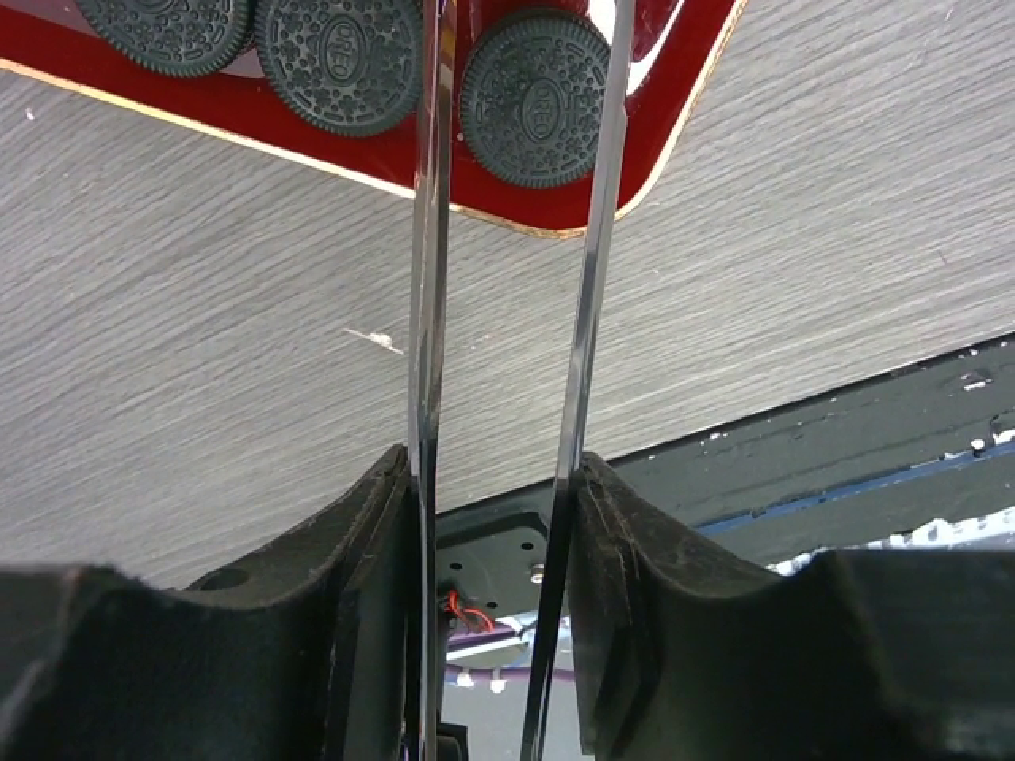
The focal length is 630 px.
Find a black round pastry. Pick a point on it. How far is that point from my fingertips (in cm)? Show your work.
Where the fingertips would meet: at (495, 460), depth ≈ 14.9 cm
Black round pastry: at (343, 59), depth ≈ 16.1 cm
Forward = object depth - fingertip depth = 16.1 - 14.9 = 1.2 cm
Right of the fingertips ≈ -4.0 cm
Down from the fingertips ≈ -10.3 cm
Straight-line distance = sqrt(forward^2 + right^2 + down^2) = sqrt(1.2^2 + (-4.0)^2 + (-10.3)^2) = 11.1 cm
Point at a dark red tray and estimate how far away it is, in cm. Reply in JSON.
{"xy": [48, 43], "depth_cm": 16.2}
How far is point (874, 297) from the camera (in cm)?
22.3
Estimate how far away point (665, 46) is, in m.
0.17
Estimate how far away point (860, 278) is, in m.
0.22
